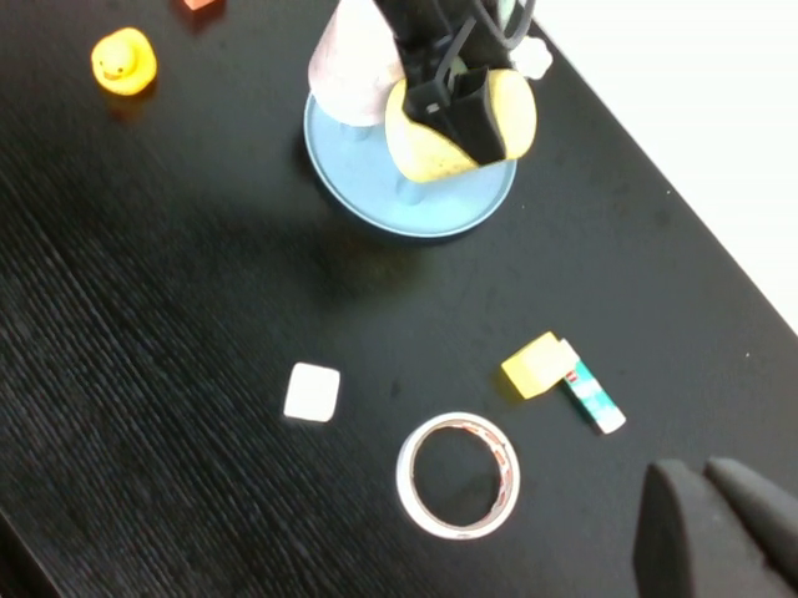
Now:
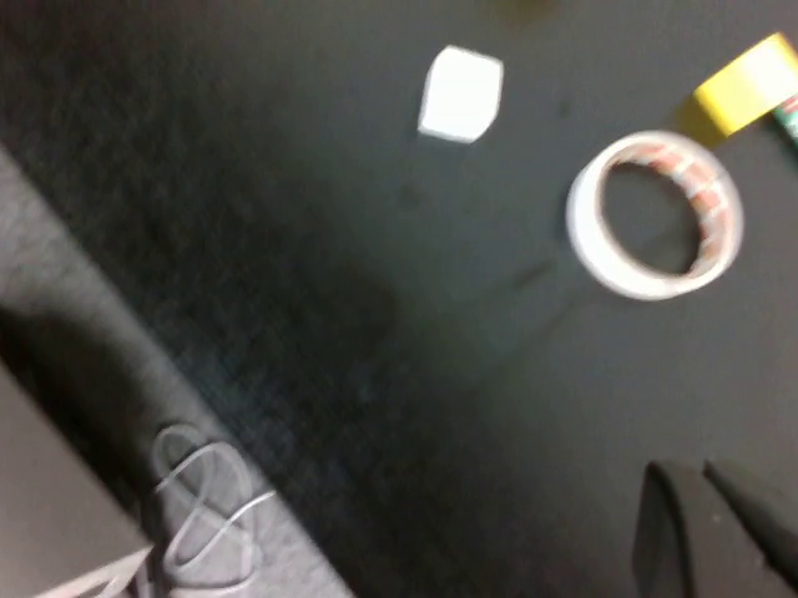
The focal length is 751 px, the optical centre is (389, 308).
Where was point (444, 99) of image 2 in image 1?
[298, 396]
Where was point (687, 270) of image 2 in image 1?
[486, 514]
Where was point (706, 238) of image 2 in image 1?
[502, 484]
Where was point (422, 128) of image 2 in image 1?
[286, 414]
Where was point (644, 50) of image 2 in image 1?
[458, 337]
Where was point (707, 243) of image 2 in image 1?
[502, 489]
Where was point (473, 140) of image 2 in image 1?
[326, 420]
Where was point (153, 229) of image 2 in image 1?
[74, 512]
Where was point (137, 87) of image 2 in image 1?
[68, 402]
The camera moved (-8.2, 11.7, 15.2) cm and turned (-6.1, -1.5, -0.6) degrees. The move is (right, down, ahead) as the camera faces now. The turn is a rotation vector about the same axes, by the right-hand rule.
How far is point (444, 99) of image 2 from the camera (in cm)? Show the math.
In image 1: (298, 396)
Lens distortion: small
Without the rotation = (298, 396) rotated by (6.1, 1.5, 0.6) degrees = (318, 315)
Disparity in y = 315 - 99 = 216 px
Pixels from centre = 315 - 308 = 7 px
Depth = (focal length * move down - pixels from centre * move ahead) / disparity = (751 * 11.7 - 7 * 15.2) / 216 = (8786.7 - 106.4) / 216 = 8680.3 / 216 = 40.2 cm
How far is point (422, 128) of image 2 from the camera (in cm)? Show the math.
In image 1: (286, 414)
Lens distortion: small
Without the rotation = (286, 414) rotated by (6.1, 1.5, 0.6) degrees = (306, 332)
Disparity in y = 332 - 128 = 204 px
Pixels from centre = 332 - 308 = 24 px
Depth = (focal length * move down - pixels from centre * move ahead) / disparity = (751 * 11.7 - 24 * 15.2) / 204 = (8786.7 - 364.8) / 204 = 8421.9 / 204 = 41.3 cm
